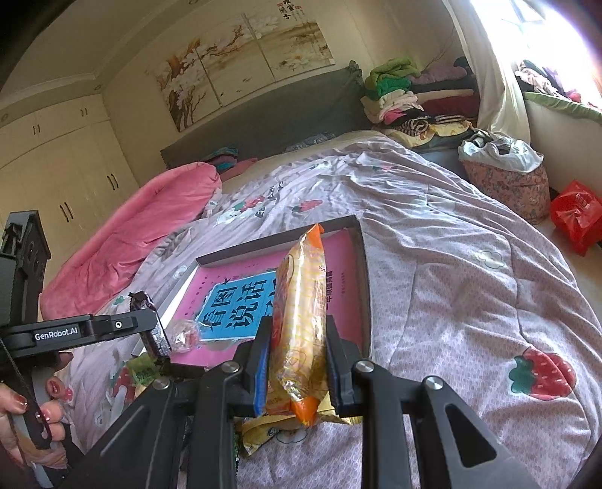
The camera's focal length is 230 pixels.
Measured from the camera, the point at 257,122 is 182.9 cm away.
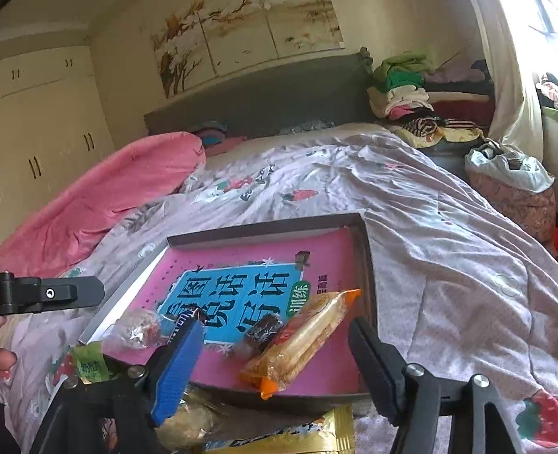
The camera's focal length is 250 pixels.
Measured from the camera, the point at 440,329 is 15.9 cm away.
